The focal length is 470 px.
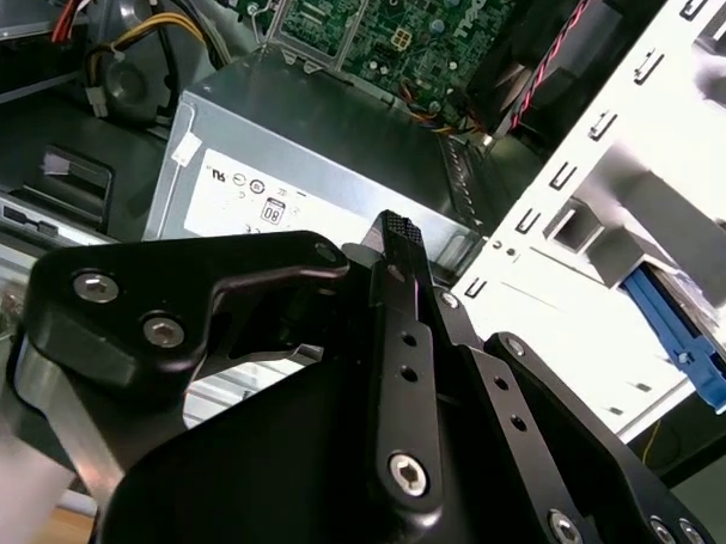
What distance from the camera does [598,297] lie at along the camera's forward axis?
41.6cm

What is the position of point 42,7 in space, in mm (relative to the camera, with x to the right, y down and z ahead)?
(-193, -159, 283)

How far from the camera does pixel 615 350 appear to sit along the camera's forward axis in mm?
449

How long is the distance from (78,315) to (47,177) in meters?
0.186

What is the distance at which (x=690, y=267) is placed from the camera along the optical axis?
10.74 inches

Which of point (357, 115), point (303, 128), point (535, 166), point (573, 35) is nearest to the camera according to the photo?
point (573, 35)

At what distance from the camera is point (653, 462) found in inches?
67.44

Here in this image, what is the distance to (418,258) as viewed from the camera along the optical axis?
0.140 meters

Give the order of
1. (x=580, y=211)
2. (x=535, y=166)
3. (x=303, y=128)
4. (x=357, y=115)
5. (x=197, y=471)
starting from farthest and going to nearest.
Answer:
(x=580, y=211)
(x=357, y=115)
(x=303, y=128)
(x=535, y=166)
(x=197, y=471)

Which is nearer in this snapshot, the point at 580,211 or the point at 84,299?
the point at 84,299

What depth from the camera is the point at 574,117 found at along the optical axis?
174mm

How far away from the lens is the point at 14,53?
255mm

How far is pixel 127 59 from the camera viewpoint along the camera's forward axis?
0.325 m

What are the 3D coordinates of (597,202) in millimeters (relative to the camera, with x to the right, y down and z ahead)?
(181, -54, 363)

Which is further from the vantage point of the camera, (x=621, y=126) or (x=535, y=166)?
(x=535, y=166)

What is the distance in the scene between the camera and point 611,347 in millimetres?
446

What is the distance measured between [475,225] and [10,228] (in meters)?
0.215

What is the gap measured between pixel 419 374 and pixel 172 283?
46 millimetres

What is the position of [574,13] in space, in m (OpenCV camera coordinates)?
(0.071, -0.087, 0.157)

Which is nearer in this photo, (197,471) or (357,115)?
(197,471)

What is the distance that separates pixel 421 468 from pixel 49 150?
21.9cm

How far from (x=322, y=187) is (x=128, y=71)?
21.7 centimetres

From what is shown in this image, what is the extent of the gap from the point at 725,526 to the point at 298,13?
2.101 meters
